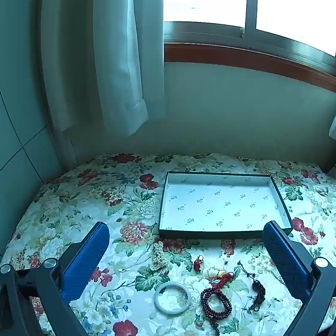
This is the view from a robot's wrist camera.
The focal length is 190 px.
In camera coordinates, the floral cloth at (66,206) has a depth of 496mm.
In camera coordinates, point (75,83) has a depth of 545mm.
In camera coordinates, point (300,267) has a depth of 59mm.
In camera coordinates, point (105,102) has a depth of 472mm.
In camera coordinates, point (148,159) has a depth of 710mm.
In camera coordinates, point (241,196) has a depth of 506mm.
